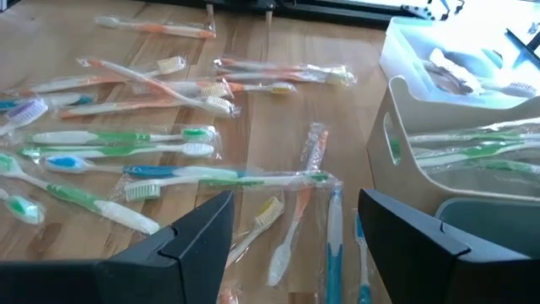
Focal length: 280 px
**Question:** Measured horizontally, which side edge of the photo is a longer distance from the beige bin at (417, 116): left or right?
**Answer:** Left.

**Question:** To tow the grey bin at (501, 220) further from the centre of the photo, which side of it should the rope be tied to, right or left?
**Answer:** Right.

